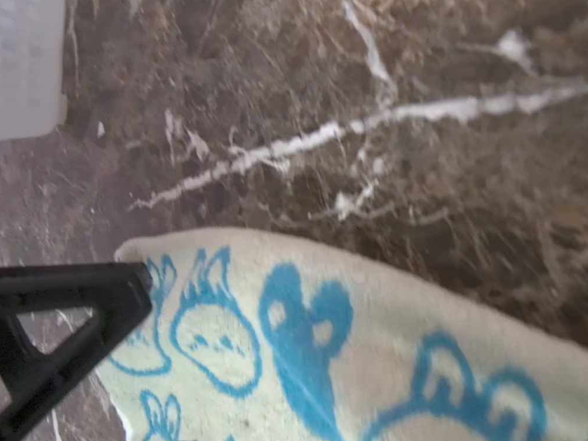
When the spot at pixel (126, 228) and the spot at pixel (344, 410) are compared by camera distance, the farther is the spot at pixel (126, 228).
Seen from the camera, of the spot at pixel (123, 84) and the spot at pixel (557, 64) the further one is the spot at pixel (123, 84).
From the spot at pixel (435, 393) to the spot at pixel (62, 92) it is 12.8 inches.
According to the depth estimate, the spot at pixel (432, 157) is 4.6 inches from the camera.
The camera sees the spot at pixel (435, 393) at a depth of 4.4 inches.
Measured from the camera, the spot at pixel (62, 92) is 13.0 inches away.
